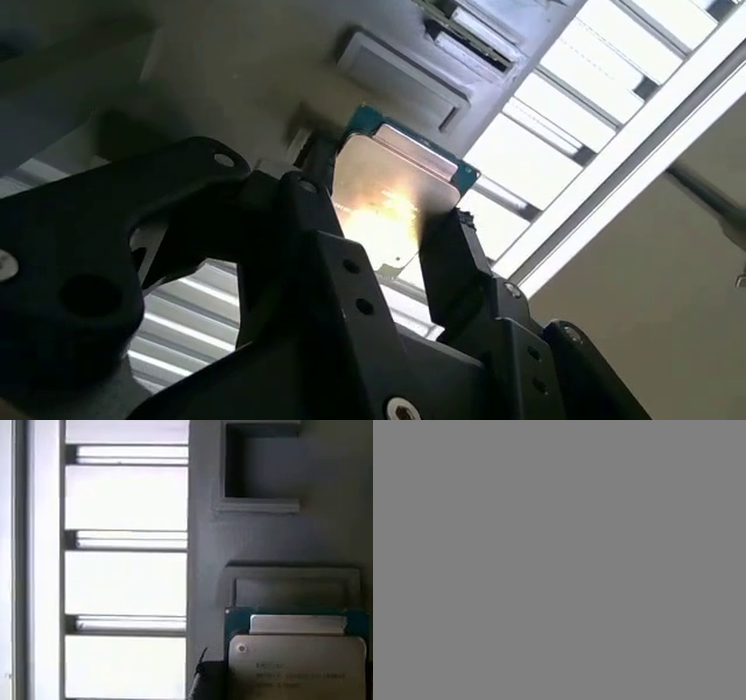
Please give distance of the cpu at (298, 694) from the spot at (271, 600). About 6.6 cm.
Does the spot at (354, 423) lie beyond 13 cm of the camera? Yes.
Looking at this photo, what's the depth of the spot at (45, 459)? About 24.3 cm.
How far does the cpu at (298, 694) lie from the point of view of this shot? About 15.5 cm.
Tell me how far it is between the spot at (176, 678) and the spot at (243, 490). About 9.3 cm.
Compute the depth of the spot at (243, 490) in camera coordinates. About 22.4 cm.
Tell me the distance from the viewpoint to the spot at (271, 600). About 21.7 cm.
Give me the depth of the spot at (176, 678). About 24.5 cm.
